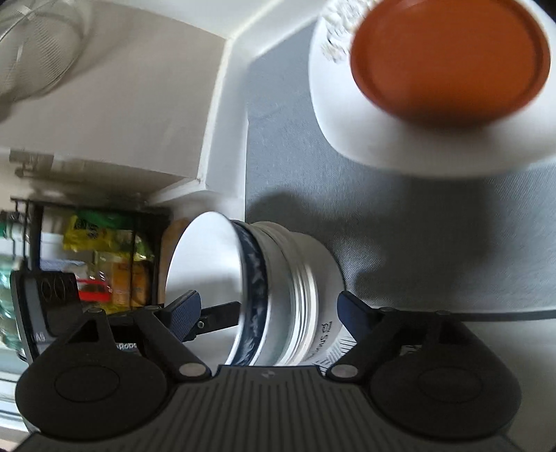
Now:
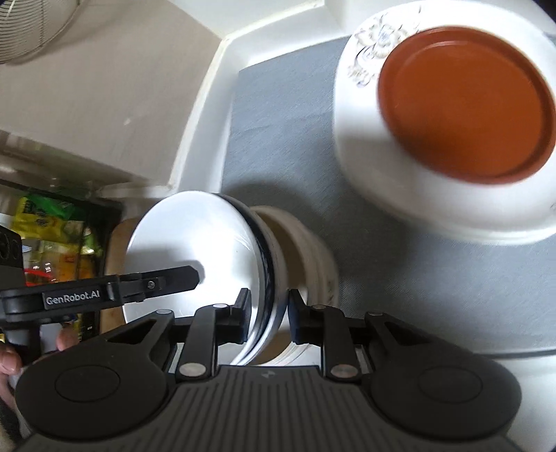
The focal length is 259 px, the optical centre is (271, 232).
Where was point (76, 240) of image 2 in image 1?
[128, 248]
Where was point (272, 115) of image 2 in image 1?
[282, 96]
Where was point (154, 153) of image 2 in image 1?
[179, 152]
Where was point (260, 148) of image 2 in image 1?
[276, 129]
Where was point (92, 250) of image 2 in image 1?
[144, 257]
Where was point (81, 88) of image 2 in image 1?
[101, 106]
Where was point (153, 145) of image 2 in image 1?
[177, 145]
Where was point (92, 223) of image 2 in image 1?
[141, 231]
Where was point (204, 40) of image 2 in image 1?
[210, 44]
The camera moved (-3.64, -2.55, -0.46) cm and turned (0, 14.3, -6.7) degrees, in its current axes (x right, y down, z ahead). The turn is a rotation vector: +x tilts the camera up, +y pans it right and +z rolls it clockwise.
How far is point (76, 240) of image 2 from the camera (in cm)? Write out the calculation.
Match in image 1: (128, 248)
Lens distortion: too large to triangulate
Depth by eye: about 42.8 cm
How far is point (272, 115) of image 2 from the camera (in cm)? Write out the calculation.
Match in image 1: (282, 96)
Lens distortion: too large to triangulate
Depth by eye: about 26.6 cm
